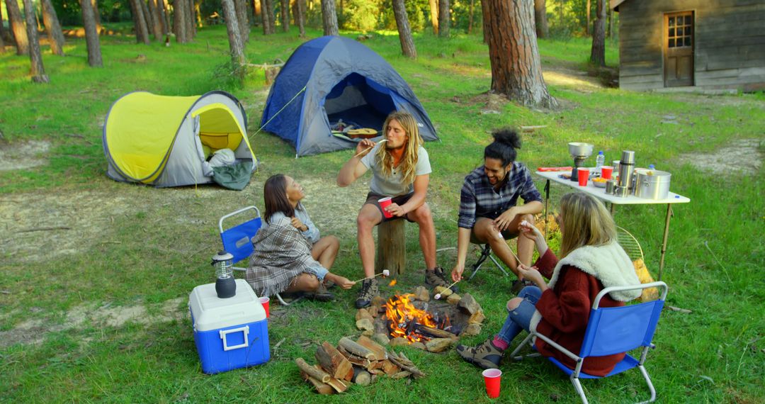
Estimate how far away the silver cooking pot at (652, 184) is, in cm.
382.6
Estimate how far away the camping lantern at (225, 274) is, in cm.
319.5
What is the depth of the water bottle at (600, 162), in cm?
448.0
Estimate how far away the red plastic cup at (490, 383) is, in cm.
287.7
